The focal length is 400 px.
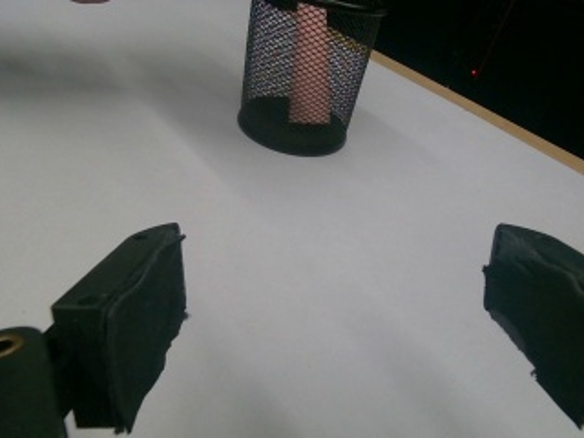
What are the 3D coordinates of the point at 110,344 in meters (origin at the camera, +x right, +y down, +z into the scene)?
(-0.029, 0.020, 0.063)

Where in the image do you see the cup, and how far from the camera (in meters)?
[307,83], 0.245 meters

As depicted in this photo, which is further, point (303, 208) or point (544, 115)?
point (544, 115)

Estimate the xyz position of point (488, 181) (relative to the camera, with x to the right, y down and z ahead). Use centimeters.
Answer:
(15.0, -2.9, 29.8)

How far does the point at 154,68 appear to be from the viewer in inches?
13.45

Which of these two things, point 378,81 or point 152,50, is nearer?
point 152,50

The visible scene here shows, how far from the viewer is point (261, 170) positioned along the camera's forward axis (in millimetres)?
253

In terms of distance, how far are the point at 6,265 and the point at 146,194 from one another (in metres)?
0.072

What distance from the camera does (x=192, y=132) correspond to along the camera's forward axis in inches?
10.76

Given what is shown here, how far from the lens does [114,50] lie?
35.6cm

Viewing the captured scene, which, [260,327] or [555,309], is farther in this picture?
[260,327]

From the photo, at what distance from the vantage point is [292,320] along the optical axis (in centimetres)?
17.0

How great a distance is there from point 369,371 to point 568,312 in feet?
0.326

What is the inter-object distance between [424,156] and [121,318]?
0.288 meters

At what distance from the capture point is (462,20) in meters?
1.458

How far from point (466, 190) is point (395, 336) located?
0.154 metres

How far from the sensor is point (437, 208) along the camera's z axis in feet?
0.840

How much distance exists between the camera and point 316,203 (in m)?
0.236
